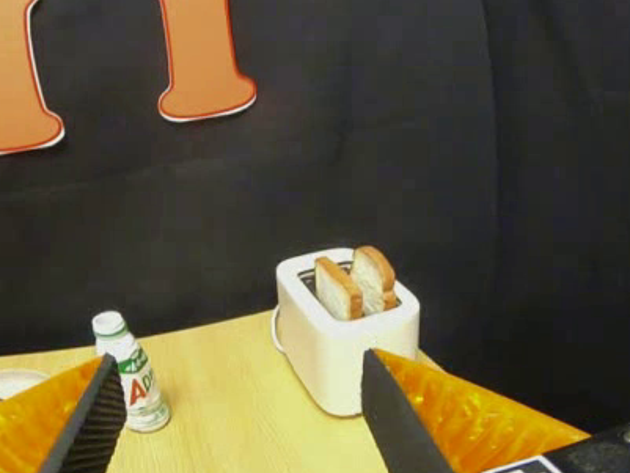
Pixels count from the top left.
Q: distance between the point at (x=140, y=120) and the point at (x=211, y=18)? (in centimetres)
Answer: 21.8 cm
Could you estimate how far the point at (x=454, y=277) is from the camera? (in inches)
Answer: 40.3 in
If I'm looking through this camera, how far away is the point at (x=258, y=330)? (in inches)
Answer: 31.4 in
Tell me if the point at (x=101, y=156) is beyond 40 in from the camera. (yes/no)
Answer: no
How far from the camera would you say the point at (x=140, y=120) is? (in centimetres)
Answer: 72.8 cm
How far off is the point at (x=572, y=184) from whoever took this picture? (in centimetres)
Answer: 78.7 cm
